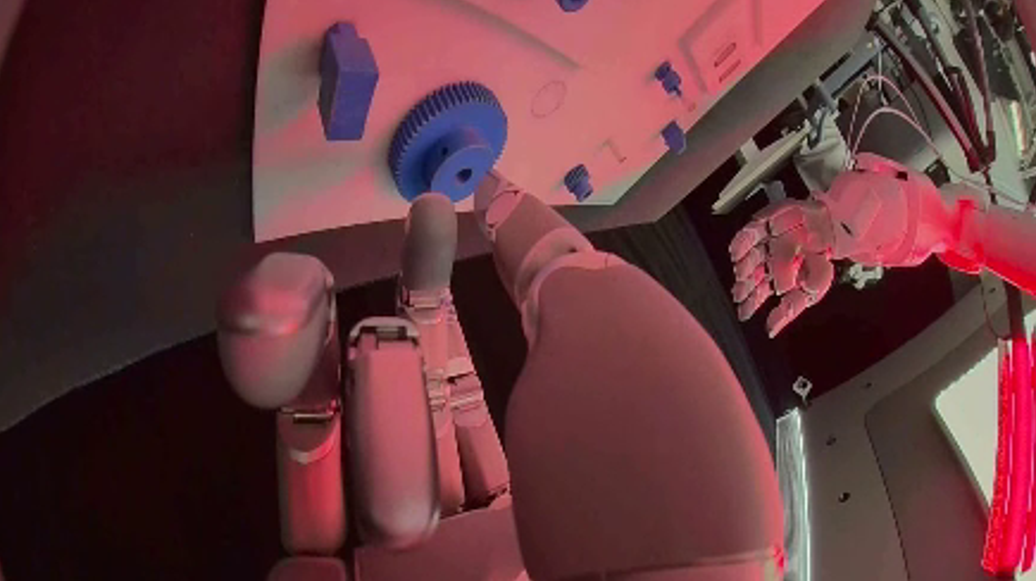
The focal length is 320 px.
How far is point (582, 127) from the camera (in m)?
0.217
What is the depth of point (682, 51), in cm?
18.7
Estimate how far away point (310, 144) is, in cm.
11.1
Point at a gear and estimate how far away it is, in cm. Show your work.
Position in the image: (448, 141)
Edges: (400, 192), (494, 98)
Span in the image = √((494 − 400)² + (192 − 98)²) = 133 px
Real span ≈ 5.8 cm
Distance from the camera = focal length × real span / span in the image = 320 × 5.8 / 133 = 14.0 cm
